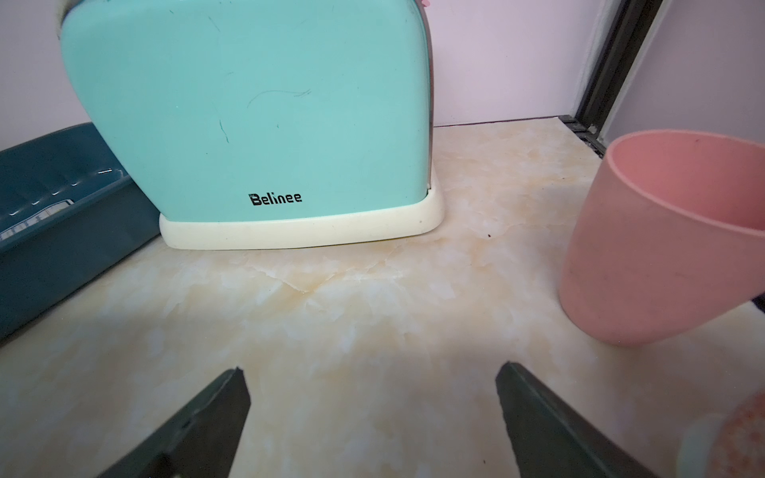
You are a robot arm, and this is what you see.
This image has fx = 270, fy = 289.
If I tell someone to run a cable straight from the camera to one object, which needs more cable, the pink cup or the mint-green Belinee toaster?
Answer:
The mint-green Belinee toaster.
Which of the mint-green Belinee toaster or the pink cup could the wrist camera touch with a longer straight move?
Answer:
The mint-green Belinee toaster.
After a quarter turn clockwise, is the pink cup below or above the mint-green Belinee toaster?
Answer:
Below.
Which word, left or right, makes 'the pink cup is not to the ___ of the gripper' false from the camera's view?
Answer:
Right.
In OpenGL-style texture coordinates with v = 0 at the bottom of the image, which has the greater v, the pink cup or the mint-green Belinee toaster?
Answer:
The mint-green Belinee toaster.
